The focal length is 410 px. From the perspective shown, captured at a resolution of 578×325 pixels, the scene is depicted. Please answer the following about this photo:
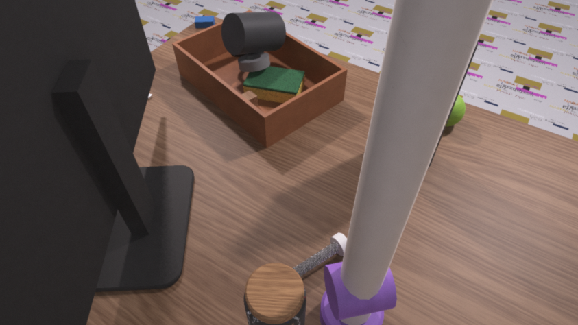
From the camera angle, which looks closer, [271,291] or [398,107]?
[398,107]

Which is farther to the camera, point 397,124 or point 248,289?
point 248,289

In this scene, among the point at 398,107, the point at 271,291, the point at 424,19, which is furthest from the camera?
the point at 271,291

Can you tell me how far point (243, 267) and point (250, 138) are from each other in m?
0.259

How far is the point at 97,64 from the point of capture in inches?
20.05

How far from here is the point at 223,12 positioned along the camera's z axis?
2508 mm

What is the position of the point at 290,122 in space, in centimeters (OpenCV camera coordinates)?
(0.2, -7.3, 73.4)

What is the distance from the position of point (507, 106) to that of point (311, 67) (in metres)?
1.459

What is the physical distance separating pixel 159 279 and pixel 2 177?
28.1cm

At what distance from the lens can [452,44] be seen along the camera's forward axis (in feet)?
0.653

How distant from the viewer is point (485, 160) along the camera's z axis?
0.709 meters

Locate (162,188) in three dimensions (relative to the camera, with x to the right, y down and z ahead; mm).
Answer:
(-206, 43, 658)

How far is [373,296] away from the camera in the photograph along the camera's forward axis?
0.432m

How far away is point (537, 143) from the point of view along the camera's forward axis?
73.5cm

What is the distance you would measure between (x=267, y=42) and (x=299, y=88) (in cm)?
11.2

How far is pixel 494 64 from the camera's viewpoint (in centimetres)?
213.6

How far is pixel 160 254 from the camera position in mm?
581

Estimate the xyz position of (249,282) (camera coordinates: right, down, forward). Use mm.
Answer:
(-41, 124, 419)

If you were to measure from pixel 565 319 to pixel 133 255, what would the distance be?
58.6 centimetres

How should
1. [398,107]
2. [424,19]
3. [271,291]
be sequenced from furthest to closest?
[271,291]
[398,107]
[424,19]

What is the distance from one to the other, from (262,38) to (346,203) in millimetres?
366

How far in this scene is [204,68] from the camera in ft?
2.508
